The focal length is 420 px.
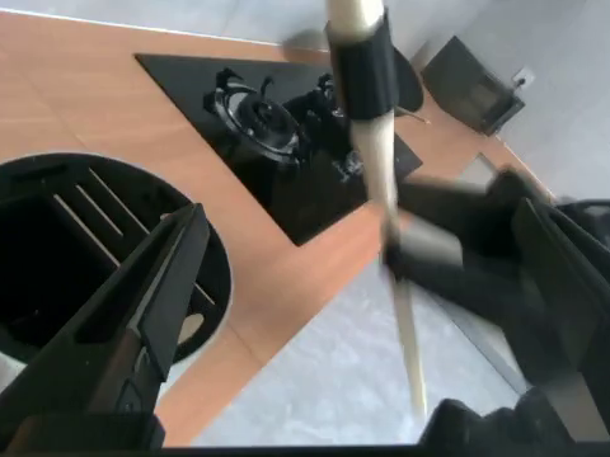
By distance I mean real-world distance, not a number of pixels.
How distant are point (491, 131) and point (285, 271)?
4.799 feet

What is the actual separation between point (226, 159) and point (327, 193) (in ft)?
0.626

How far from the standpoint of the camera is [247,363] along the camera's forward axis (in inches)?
17.87

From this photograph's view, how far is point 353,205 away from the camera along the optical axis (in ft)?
2.536

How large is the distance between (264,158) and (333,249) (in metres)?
0.192

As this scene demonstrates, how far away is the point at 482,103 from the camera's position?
159.1 centimetres

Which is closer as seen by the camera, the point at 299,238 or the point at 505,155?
the point at 299,238

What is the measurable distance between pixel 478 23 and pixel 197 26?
1.443 metres

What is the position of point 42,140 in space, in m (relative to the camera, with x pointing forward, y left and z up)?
(0.473, 0.290, 0.098)

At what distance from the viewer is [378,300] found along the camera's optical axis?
6.326 ft

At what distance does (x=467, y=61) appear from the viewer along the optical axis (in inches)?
60.75

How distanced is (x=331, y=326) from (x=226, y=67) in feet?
3.821

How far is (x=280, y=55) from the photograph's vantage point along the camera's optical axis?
3.178 ft

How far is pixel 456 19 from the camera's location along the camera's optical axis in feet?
5.411

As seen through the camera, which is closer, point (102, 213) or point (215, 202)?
point (102, 213)

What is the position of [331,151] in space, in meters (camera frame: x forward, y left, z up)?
(0.829, -0.054, 0.155)

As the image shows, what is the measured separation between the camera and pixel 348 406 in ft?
4.956

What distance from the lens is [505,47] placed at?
1.718m

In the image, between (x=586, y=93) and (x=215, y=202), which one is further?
(x=586, y=93)

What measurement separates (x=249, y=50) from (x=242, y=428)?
1.044 meters

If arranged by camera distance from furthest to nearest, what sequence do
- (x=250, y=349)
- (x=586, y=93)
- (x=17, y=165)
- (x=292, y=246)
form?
1. (x=586, y=93)
2. (x=292, y=246)
3. (x=250, y=349)
4. (x=17, y=165)

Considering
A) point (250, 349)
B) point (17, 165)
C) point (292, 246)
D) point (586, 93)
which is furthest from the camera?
point (586, 93)

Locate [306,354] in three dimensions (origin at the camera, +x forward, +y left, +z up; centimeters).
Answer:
(155.3, -1.0, -47.7)
